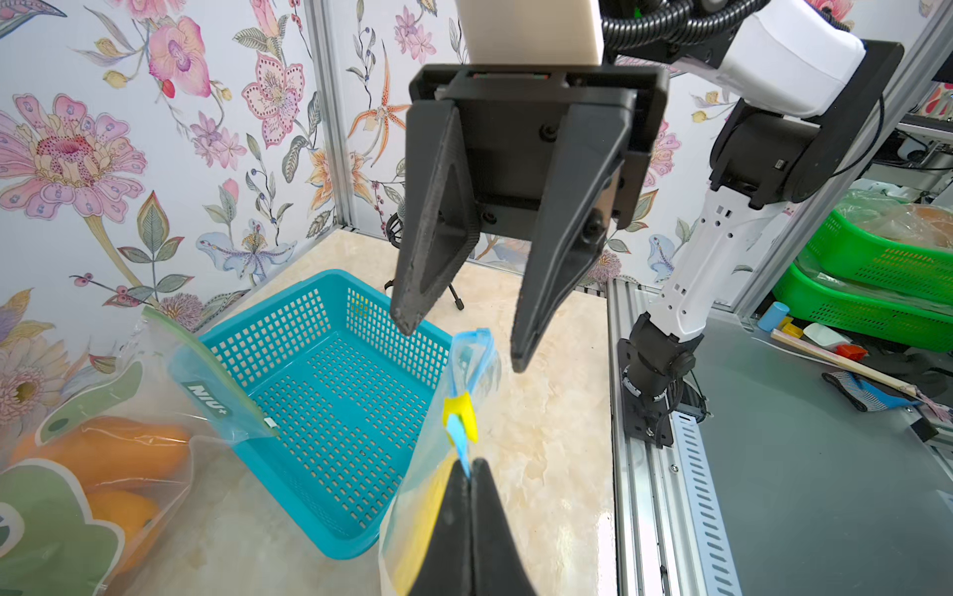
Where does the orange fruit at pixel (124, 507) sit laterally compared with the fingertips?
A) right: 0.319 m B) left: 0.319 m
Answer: B
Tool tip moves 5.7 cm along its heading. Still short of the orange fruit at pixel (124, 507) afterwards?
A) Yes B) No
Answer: A
